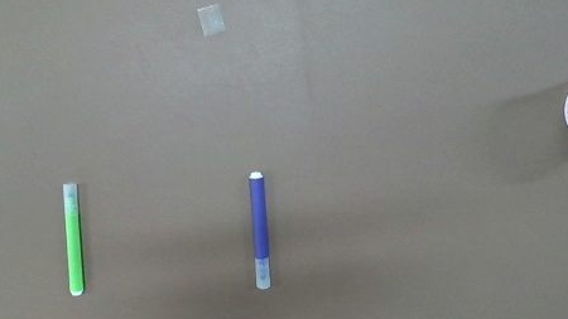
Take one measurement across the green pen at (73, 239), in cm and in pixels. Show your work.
Actual size ≈ 13.3 cm
Edge pixels: (69, 183), (77, 295)
Apparent size = √((77 − 69)² + (295 − 183)²) = 112 px
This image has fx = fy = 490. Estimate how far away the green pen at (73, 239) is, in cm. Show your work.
Distance from the camera = focal length × actual size / apparent size = 490 × 13.3 / 112 = 58.2 cm
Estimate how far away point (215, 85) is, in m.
0.536
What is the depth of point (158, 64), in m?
0.538
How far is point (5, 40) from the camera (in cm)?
54.8
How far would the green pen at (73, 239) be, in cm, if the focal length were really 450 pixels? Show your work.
Distance from the camera = focal length × actual size / apparent size = 450 × 13.3 / 112 = 53.4 cm
